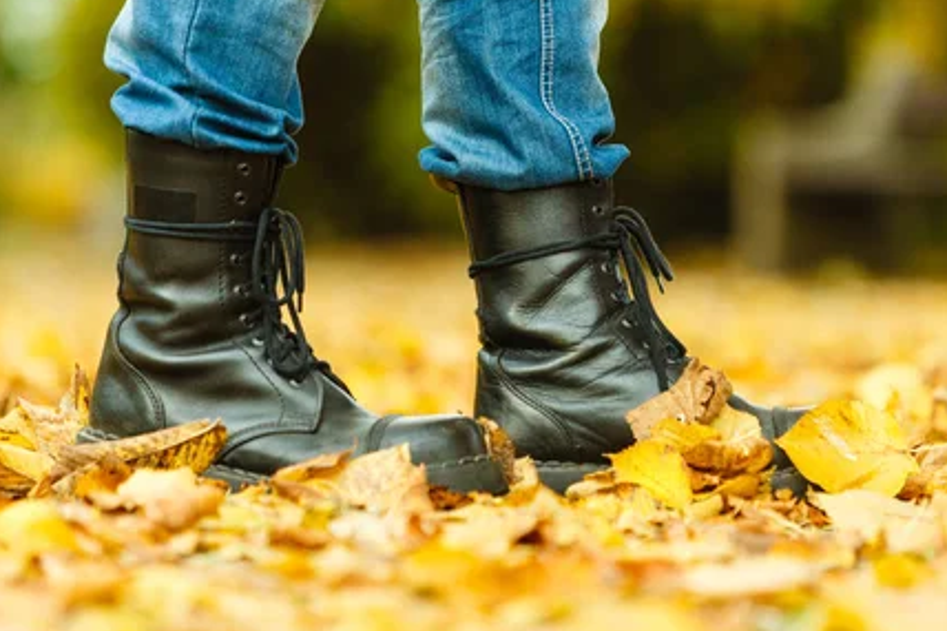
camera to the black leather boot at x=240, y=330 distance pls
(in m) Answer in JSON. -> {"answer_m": 1.68}
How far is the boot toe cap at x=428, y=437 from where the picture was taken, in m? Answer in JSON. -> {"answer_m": 1.65}
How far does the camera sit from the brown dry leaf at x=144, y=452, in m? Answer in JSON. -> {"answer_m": 1.65}
